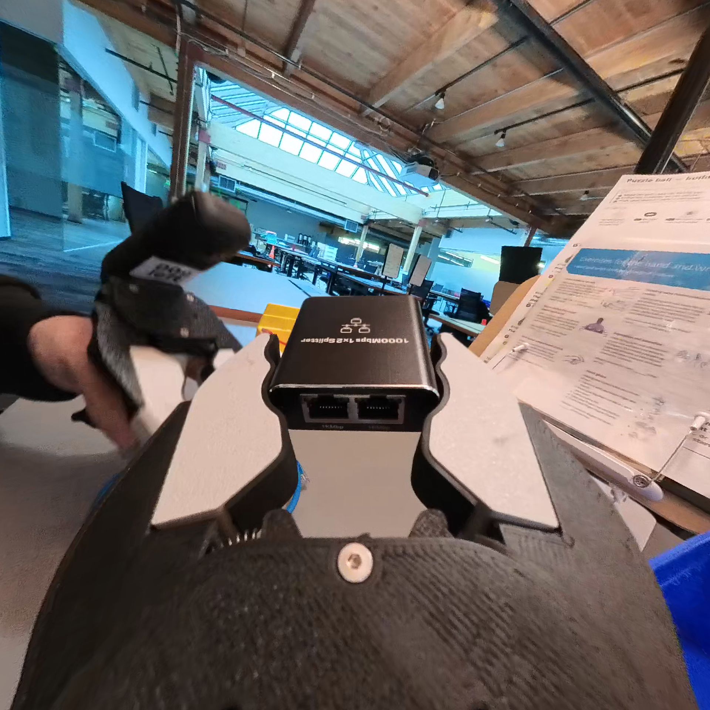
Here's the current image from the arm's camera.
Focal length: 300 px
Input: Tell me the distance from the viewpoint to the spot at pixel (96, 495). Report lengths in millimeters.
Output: Estimated at 235 mm.
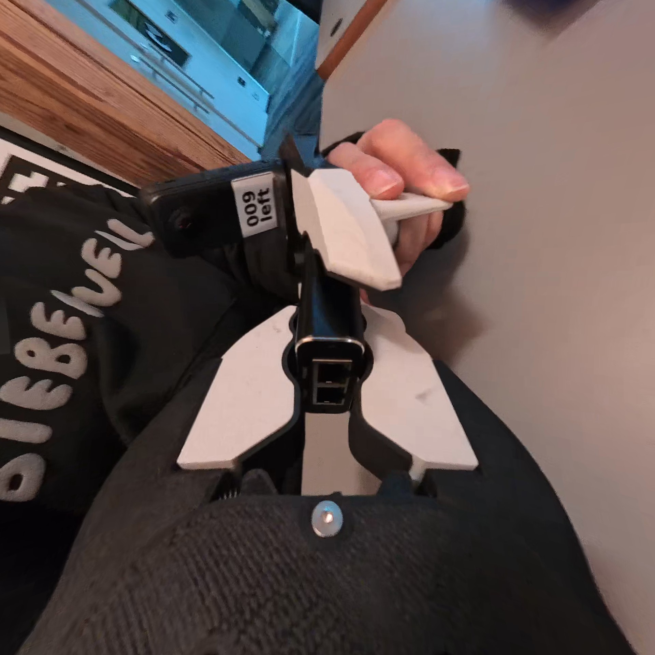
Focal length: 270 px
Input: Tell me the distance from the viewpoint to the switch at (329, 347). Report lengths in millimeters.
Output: Estimated at 82 mm.
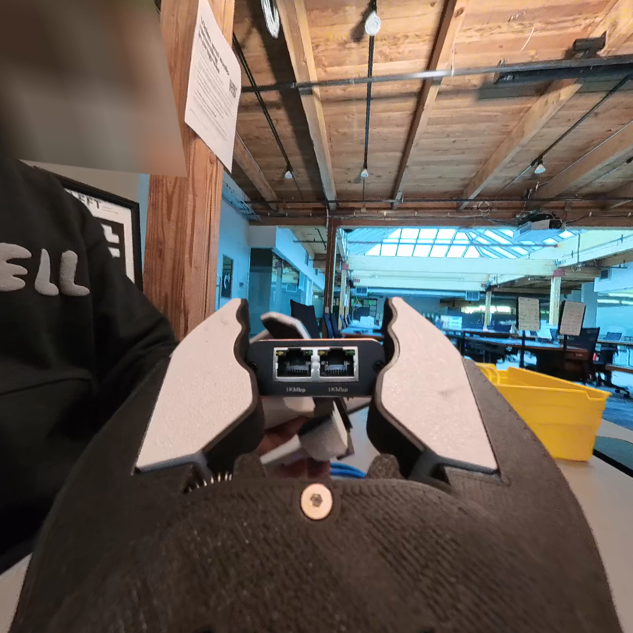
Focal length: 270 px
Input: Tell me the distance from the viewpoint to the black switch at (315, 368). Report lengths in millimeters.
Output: Estimated at 102 mm.
